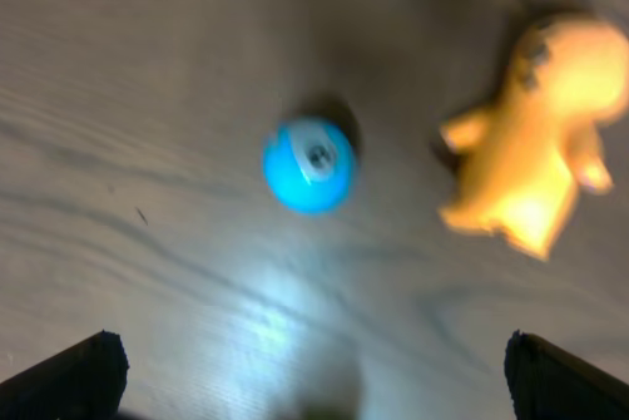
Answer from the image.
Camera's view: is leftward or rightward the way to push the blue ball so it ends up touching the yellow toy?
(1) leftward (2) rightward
(2) rightward
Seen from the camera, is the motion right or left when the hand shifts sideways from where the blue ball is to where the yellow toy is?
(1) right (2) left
(1) right
